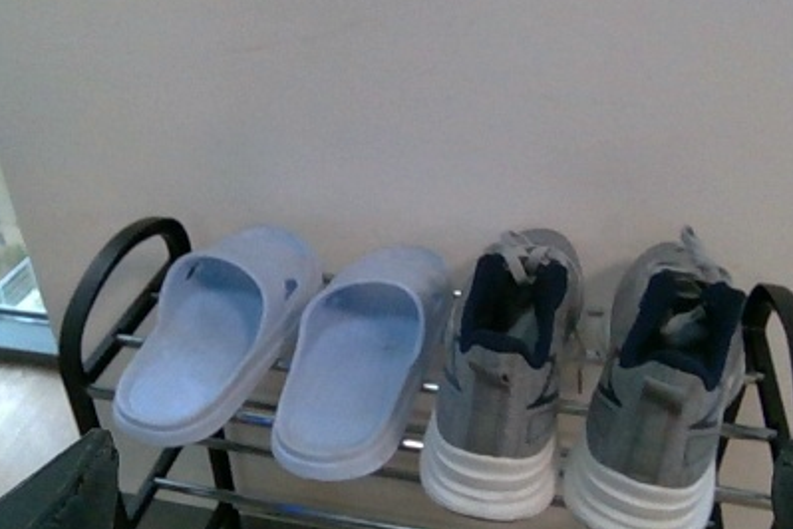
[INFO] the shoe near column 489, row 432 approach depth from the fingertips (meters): 0.276
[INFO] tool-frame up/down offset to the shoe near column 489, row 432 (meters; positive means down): 0.234
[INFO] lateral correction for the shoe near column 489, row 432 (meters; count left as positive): -0.053
